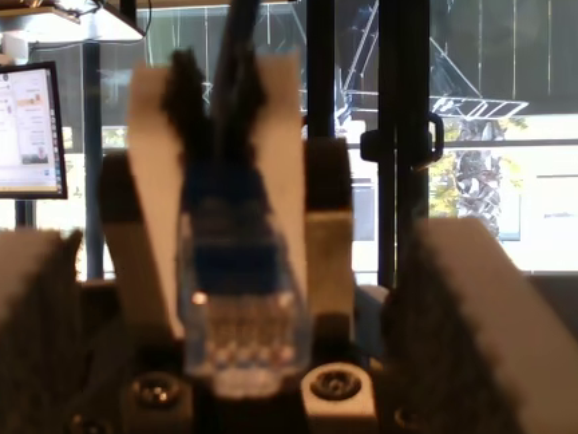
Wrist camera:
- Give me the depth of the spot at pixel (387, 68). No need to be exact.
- 250 cm
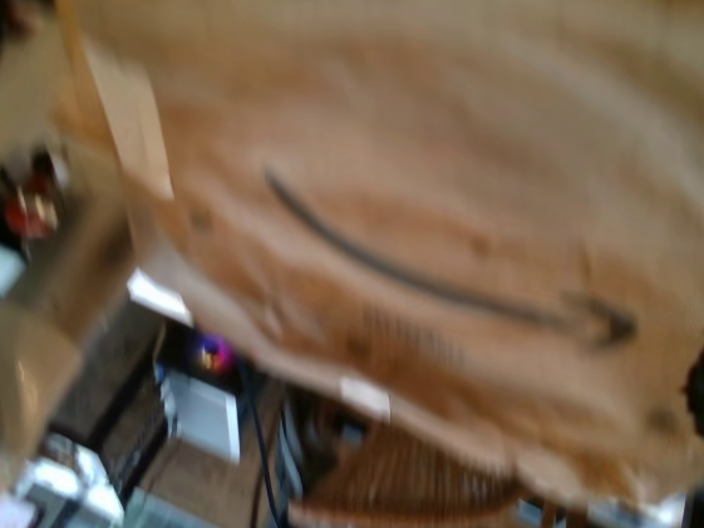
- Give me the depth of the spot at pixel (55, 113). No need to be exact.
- 69 cm
